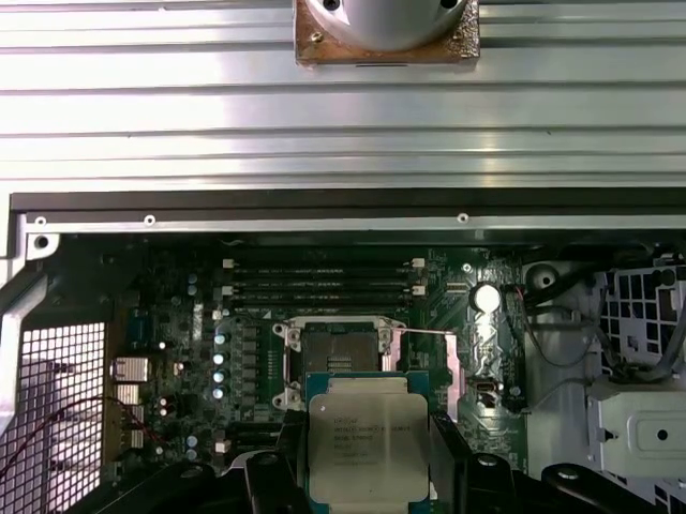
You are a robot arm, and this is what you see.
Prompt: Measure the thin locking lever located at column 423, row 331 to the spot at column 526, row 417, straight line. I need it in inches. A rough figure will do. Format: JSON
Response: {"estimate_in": 4}

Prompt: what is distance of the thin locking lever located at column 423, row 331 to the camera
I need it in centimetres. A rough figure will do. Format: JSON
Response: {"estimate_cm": 33}

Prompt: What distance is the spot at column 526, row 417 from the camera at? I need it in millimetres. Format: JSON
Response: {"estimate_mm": 322}

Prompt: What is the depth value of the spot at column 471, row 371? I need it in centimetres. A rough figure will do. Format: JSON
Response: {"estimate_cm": 33}

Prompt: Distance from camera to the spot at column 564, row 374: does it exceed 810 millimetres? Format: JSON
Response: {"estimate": false}

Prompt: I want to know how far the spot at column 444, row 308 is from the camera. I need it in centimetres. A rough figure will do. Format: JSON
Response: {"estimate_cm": 33}

